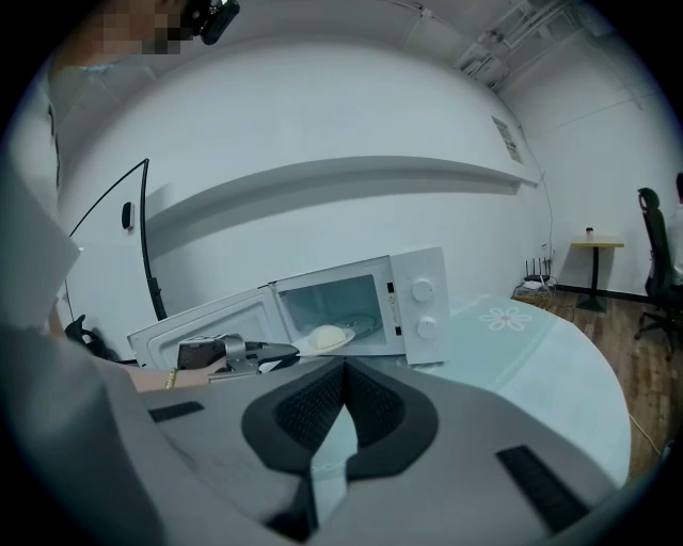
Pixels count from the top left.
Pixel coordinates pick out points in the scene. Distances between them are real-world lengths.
How far is point (242,227) from point (472,182)? Use a full sentence.
Taking depth into account, point (242,227) and point (472,182) are 68.4 inches apart.

Measure the straight-line distance from point (451,195) to point (465,266). Use a full sentence.
The direct distance between point (451,195) and point (465,266) works out to 21.3 inches.

Work out whether point (465,266) or point (257,326) is the more distant one. Use a full sentence.
In terms of distance to the camera, between point (465,266) and point (257,326) the larger belongs to point (465,266).

what depth is point (451,195) at
Tell me briefly.
Point (451,195) lies at roughly 39.5 inches from the camera.

